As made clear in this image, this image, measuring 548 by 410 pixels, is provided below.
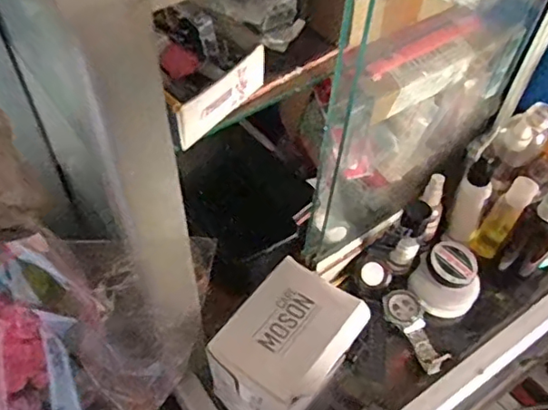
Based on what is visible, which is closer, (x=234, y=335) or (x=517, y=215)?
(x=234, y=335)

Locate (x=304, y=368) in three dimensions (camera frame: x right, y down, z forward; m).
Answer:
(0.026, 0.141, 0.490)

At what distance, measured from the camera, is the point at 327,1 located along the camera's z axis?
454mm

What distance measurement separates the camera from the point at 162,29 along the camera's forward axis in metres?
0.40

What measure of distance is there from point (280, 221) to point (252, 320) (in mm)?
155

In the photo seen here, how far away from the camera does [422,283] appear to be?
2.272 ft

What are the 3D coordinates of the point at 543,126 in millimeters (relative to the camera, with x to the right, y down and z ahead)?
(300, -87, 633)

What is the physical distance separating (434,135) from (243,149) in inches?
9.14

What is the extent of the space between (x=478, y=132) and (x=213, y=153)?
1.069ft

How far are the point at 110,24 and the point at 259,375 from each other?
0.32 metres

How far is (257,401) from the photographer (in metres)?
0.51

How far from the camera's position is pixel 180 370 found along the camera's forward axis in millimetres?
628

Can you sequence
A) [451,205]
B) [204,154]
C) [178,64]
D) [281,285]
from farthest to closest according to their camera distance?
[451,205] → [204,154] → [281,285] → [178,64]

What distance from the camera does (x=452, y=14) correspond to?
520mm

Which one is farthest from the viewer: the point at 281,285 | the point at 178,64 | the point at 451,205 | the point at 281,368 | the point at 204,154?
the point at 451,205

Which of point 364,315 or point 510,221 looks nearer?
point 364,315

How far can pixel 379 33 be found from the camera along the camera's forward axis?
466 millimetres

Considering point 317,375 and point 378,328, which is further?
point 378,328

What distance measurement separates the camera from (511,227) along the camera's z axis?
2.243 ft

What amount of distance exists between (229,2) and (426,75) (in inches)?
9.95

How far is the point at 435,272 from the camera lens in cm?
68.2

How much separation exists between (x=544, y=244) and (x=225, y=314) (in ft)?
1.27

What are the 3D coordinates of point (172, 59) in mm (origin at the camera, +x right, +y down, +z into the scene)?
(-73, -105, 411)
